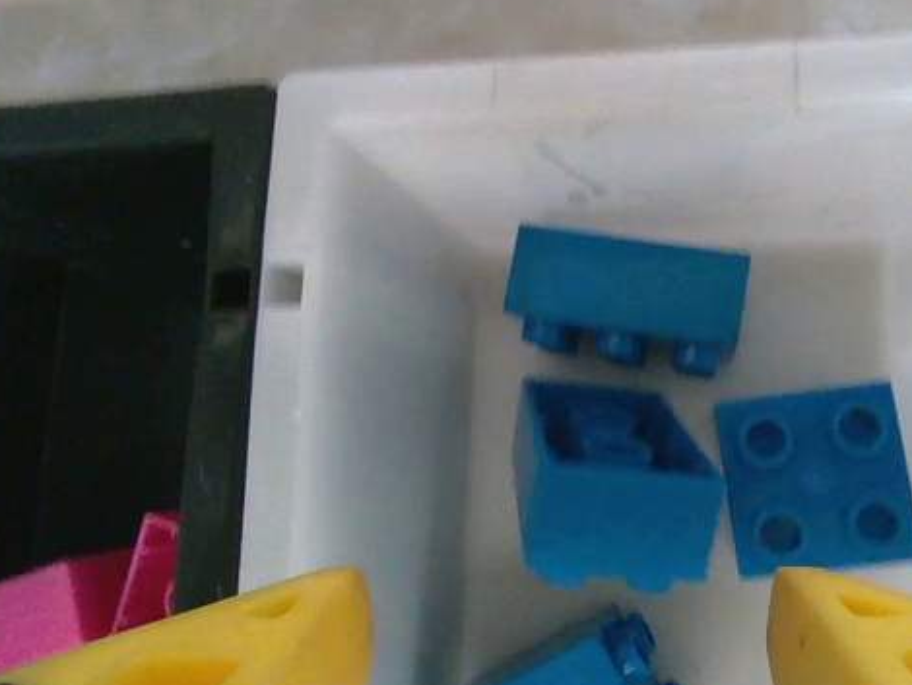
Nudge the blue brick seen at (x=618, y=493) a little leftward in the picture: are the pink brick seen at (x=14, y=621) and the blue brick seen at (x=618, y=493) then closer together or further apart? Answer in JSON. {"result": "closer together"}
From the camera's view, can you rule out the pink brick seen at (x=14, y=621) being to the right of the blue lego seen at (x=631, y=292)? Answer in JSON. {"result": "yes"}
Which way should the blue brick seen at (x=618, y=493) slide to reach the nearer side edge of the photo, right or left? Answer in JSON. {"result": "right"}
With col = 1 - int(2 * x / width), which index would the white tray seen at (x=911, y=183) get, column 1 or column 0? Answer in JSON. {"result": "column 0"}
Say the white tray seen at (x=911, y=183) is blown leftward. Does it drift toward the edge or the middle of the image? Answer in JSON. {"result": "the middle"}
